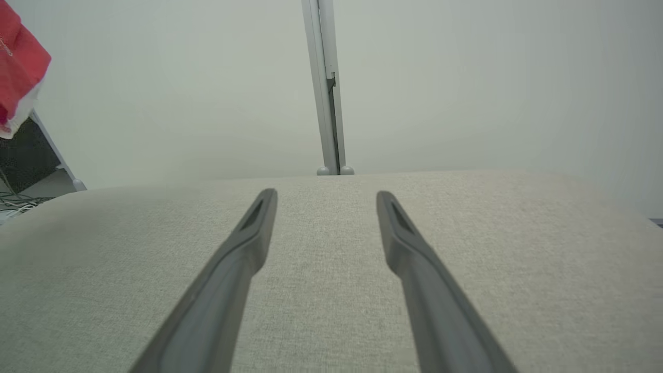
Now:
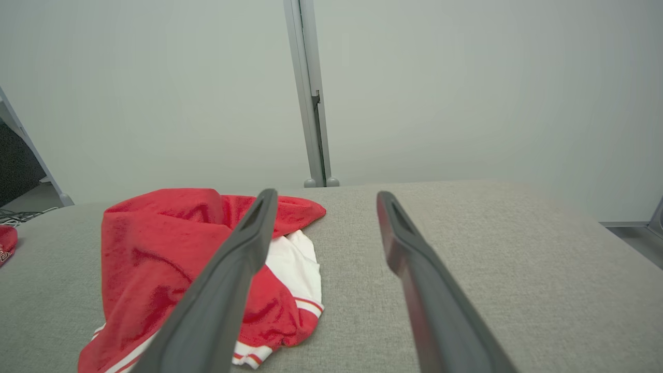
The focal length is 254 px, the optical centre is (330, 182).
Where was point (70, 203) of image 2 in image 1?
[83, 188]
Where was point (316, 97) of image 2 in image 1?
[331, 80]
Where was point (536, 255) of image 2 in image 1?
[584, 254]
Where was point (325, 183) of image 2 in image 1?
[339, 171]
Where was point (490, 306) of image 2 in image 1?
[537, 312]
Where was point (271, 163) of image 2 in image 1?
[283, 150]
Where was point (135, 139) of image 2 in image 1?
[145, 124]
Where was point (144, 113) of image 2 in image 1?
[153, 97]
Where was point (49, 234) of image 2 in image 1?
[56, 219]
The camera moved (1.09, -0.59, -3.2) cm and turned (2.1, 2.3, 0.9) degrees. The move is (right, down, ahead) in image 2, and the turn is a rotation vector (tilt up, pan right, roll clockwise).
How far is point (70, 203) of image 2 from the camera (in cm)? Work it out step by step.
Same point in image 1: (83, 188)
Lens distortion: too large to triangulate
Depth ≈ 91.4 cm
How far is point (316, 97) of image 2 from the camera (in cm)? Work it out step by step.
Same point in image 1: (331, 80)
Lens distortion: small
Without the rotation = (331, 80) rotated by (-2.1, -2.3, -0.9) degrees = (319, 91)
Shift in y = 91 - 97 = -6 px, too small to triangulate
Depth ≈ 68.0 cm
